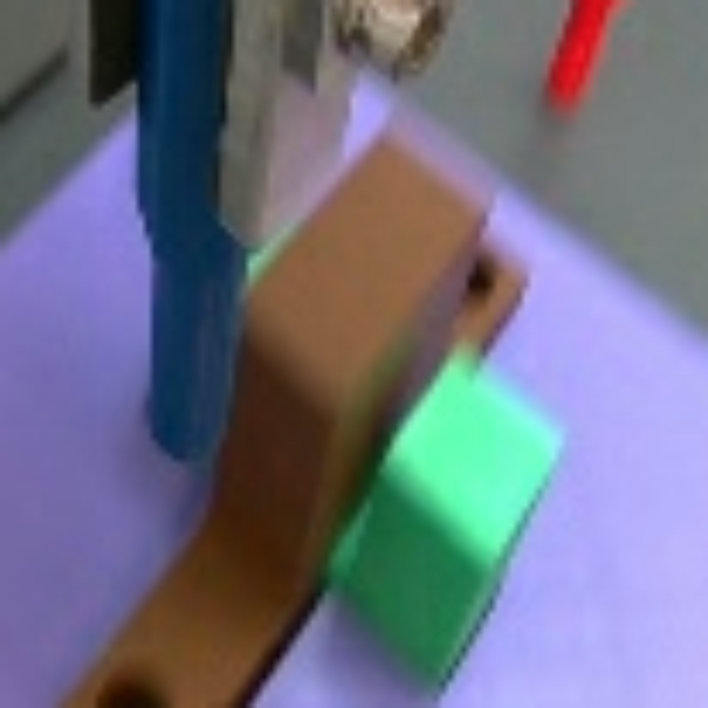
1. What's the camera depth reading for the point at (x=65, y=257)? Tell me briefly.
Depth: 13.1 in.
2. Which is closer: the point at (x=656, y=72), the point at (x=333, y=656)? Tell me briefly.
It's the point at (x=333, y=656).
3. Is the point at (x=292, y=189) or the point at (x=663, y=195) the nearer one? Tell me briefly.
Looks like the point at (x=292, y=189).
4. What is the true 3D distance from the point at (x=415, y=677) to the point at (x=65, y=257)? Tell me briefly.
Straight line: 5.6 in.
5. From the point at (x=292, y=189), how far is the point at (x=663, y=195)? Tell me briefly.
About 13.9 in, straight-line.
6. The point at (x=415, y=677) is how far from the camera? Tell me briefly.
It's roughly 11.4 in from the lens.
7. dist the point at (x=333, y=656) to the point at (x=656, y=72)? Tell me briefly.
Approximately 11.8 in.
